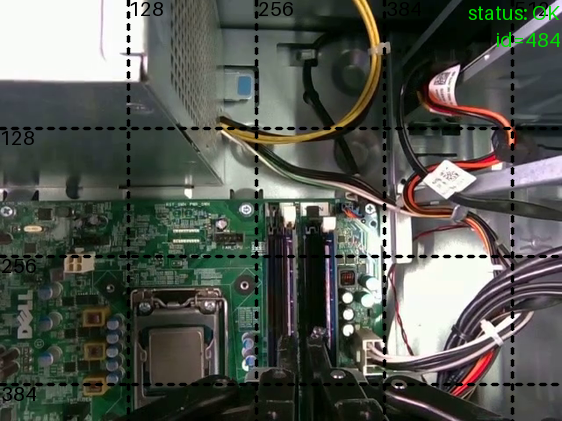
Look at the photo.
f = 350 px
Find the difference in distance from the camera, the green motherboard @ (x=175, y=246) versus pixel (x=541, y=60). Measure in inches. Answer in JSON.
{"answer_in": 2.6}
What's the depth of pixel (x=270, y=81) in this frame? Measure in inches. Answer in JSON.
{"answer_in": 8.6}
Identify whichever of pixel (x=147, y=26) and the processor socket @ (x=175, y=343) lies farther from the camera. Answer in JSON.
{"answer": "processor socket @ (x=175, y=343)"}
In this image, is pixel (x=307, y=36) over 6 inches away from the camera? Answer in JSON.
{"answer": true}
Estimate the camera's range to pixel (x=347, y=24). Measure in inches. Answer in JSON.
{"answer_in": 8.3}
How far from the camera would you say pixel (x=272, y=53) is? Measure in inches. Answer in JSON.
{"answer_in": 8.6}
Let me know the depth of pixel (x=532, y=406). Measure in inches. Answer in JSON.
{"answer_in": 8.9}
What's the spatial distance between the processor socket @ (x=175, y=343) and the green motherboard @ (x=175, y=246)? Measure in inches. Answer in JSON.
{"answer_in": 2.1}
